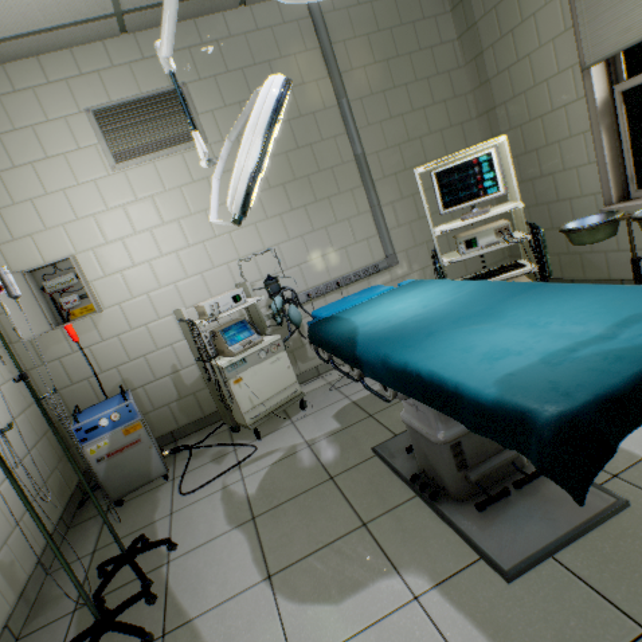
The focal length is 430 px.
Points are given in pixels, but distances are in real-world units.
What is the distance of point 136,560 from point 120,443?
859mm

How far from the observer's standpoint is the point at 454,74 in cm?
443

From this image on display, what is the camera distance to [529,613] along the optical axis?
4.51 feet

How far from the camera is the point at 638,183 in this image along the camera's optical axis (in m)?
3.41

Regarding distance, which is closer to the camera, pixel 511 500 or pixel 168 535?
pixel 511 500

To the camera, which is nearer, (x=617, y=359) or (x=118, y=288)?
(x=617, y=359)

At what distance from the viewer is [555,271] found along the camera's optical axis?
4.33 metres

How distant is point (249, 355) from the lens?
3.36m

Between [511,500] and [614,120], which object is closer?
[511,500]

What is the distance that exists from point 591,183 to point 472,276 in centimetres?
153

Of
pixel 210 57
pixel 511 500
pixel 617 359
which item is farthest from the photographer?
pixel 210 57

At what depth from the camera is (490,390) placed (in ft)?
3.41

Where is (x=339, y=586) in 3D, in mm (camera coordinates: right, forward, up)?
(75, 1741, -1109)

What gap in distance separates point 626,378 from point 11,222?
4109 millimetres

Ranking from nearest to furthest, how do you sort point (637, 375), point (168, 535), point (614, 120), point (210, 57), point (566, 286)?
point (637, 375)
point (566, 286)
point (168, 535)
point (614, 120)
point (210, 57)

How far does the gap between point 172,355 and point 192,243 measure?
102 cm

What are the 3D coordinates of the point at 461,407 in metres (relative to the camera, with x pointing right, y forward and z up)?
(0.37, 1.13, -0.23)

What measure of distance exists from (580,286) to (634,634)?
3.54 ft

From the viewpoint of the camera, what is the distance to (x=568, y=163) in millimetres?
3758

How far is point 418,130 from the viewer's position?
4.38 metres

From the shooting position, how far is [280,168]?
158 inches

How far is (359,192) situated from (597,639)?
3772 mm

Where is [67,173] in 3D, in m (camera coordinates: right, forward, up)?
(-2.04, 3.53, 1.18)
